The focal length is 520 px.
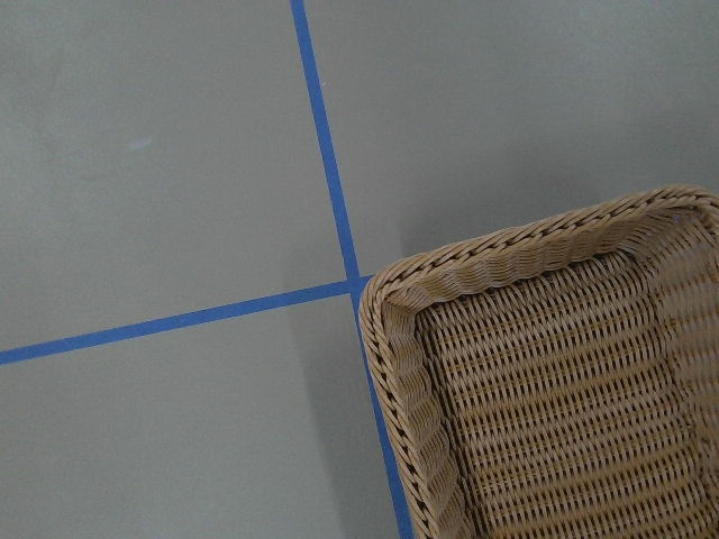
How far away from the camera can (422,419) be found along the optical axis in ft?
1.15

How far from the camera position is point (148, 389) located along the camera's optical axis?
15.61 inches

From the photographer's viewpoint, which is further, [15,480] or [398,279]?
[15,480]

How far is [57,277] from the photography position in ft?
1.33

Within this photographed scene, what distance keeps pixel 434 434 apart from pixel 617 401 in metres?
0.13

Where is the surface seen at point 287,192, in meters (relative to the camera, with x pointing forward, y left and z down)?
(0.406, 0.056, -0.062)

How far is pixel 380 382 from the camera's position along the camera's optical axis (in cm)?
32.6

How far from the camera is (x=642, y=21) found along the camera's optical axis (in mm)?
410

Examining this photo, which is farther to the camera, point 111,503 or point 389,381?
point 111,503

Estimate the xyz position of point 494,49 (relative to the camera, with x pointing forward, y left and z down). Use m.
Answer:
(0.411, -0.107, -0.175)

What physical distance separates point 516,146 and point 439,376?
0.611 ft

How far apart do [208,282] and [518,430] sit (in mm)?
254

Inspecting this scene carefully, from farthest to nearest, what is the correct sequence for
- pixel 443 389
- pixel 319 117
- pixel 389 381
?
pixel 319 117, pixel 443 389, pixel 389 381

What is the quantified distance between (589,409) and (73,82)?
18.36 inches

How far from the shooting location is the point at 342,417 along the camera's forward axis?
39.0cm

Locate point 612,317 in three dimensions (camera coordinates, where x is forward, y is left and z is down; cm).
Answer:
(37.2, -18.1, 3.3)

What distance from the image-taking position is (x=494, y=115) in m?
0.41

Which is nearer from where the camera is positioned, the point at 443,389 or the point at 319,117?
the point at 443,389

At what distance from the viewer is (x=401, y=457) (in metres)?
0.32

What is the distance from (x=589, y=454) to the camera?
0.36m

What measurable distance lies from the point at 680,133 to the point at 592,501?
283mm

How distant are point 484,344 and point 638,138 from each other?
0.20 m

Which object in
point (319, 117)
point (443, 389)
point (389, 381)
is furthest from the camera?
point (319, 117)
